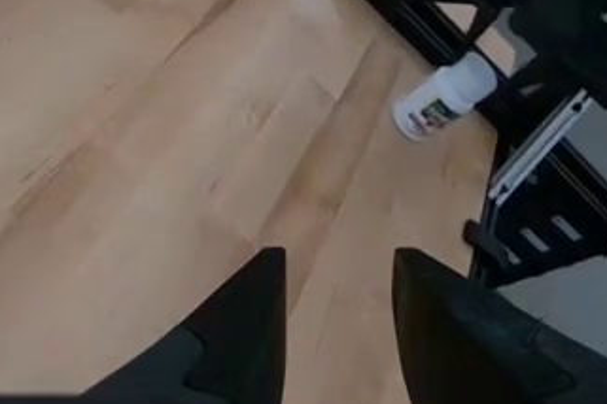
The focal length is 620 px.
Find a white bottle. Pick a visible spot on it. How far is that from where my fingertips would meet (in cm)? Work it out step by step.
Where the fingertips would meet: pixel (346, 279), depth ≈ 11.0 cm
White bottle: pixel (460, 84), depth ≈ 56.3 cm
Forward = object depth − fingertip depth = 56.3 − 11.0 = 45.3 cm
Right of the fingertips ≈ 14.7 cm
Down from the fingertips ≈ -10.0 cm
Total distance = √(forward² + right² + down²) = √(45.3² + 14.7² + (-10.0)²) = 48.7 cm
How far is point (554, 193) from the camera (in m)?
0.748
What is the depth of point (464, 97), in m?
0.564
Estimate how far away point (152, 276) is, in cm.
38.8
